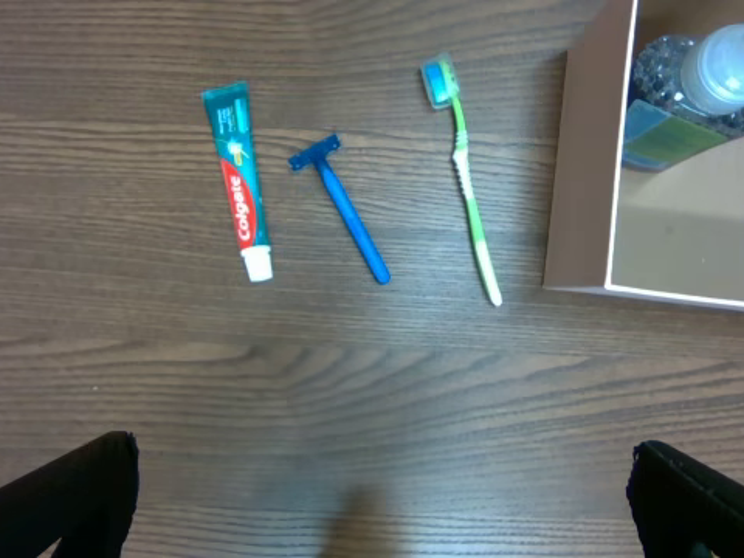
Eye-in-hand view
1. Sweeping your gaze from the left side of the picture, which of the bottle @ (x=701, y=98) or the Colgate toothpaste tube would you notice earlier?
The Colgate toothpaste tube.
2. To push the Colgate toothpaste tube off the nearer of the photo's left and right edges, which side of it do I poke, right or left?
Right.
